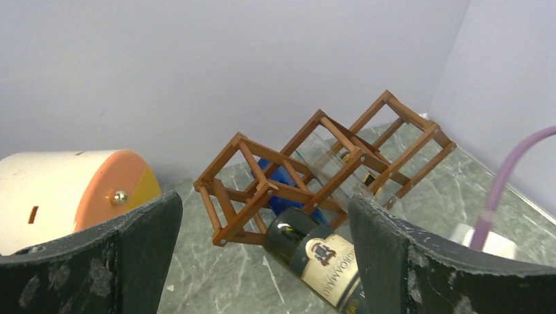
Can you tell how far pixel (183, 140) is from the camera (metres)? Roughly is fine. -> 0.68m
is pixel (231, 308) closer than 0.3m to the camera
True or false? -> false
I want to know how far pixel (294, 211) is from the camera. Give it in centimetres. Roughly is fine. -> 38cm
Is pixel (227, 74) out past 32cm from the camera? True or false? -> true
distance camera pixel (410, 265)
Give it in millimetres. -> 79mm
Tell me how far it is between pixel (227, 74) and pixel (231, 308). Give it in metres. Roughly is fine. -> 0.45m
